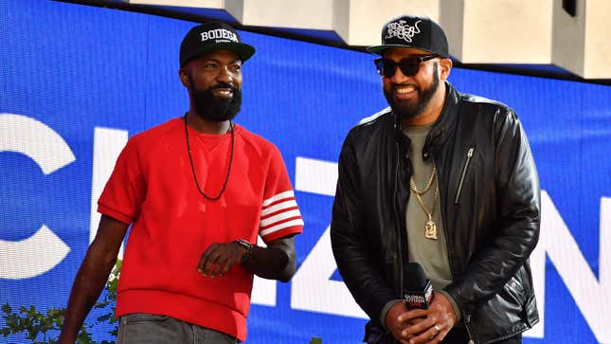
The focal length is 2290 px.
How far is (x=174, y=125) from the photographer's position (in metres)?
9.63

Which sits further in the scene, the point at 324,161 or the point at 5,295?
the point at 324,161

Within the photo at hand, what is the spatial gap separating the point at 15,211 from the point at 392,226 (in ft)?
16.5

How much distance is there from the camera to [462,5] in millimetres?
17803

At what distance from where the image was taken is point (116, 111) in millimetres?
14324

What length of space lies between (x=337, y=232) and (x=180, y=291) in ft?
2.40

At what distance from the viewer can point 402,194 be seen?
29.1ft

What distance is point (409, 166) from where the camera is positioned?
898cm

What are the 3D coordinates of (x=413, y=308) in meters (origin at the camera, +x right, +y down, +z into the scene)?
(0.39, 0.49, 8.24)

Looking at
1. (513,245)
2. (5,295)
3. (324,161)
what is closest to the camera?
(513,245)

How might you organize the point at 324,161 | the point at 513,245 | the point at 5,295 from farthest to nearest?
1. the point at 324,161
2. the point at 5,295
3. the point at 513,245

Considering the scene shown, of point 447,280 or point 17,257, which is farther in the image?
point 17,257

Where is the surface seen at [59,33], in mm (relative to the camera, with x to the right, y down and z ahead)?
(-1502, -843, 13969)

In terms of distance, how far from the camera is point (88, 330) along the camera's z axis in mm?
13715

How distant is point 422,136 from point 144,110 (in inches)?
227

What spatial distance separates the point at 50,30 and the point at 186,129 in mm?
4504

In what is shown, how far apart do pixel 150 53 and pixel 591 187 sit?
14.9 ft

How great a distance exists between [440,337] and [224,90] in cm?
183

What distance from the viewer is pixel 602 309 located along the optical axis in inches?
698

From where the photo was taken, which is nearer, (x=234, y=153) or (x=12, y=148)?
(x=234, y=153)

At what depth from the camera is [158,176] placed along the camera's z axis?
9256 mm

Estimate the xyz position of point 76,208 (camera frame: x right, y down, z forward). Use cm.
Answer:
(-139, 22, 1392)

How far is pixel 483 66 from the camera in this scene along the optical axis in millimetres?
17896
